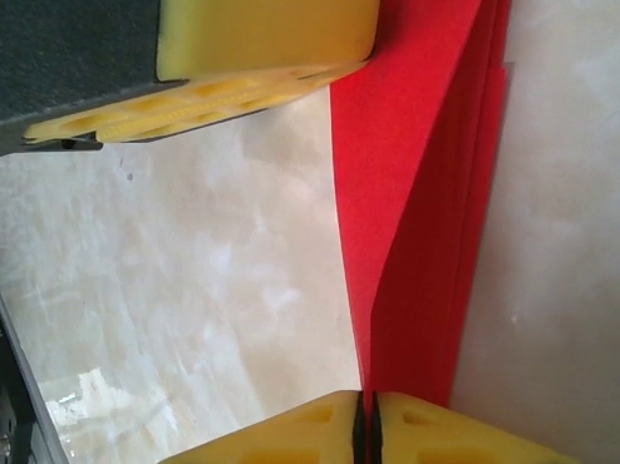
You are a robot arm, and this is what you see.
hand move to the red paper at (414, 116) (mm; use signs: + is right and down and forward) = [8, -52, 21]
